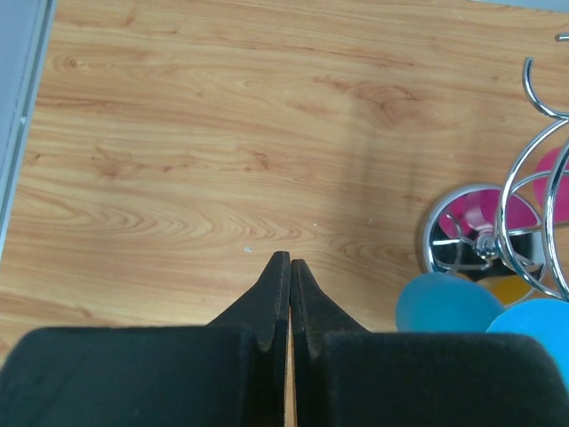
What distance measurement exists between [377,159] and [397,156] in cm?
2.5

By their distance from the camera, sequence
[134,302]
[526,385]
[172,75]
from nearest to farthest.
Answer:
[526,385], [134,302], [172,75]

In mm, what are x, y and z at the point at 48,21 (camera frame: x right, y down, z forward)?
(-308, -250, 503)

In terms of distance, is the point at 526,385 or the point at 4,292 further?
the point at 4,292

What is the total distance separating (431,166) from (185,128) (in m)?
0.296

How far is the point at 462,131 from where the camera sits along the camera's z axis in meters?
0.454

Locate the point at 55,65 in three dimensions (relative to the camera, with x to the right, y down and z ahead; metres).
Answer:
(-0.282, -0.182, 0.475)

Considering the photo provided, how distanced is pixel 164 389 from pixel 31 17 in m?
0.649

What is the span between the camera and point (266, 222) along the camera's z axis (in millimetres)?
446

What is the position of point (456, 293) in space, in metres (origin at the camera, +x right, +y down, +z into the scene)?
(0.136, 0.063, 0.300)

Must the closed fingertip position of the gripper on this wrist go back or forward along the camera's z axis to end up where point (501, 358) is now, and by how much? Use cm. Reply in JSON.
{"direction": "back", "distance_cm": 11.7}

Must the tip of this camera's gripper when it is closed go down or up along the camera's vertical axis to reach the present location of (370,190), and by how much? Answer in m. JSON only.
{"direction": "up", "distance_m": 0.046}

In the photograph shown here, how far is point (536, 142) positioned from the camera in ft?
0.801

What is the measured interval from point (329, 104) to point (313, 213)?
0.435ft

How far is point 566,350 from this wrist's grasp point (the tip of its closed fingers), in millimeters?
162

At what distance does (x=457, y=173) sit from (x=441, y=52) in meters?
0.151

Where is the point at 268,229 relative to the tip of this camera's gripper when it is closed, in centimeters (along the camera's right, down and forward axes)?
(-2.1, -0.1, 29.6)

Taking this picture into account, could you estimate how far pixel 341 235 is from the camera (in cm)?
44.3

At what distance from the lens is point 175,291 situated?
1.441ft

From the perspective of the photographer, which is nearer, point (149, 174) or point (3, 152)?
point (149, 174)

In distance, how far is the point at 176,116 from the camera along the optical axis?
1.522 ft

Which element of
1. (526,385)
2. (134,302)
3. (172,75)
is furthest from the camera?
(172,75)

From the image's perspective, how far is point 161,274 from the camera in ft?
1.450

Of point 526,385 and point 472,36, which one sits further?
point 472,36

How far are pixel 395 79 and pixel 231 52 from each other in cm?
20.2

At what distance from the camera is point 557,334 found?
196 mm

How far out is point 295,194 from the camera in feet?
1.475
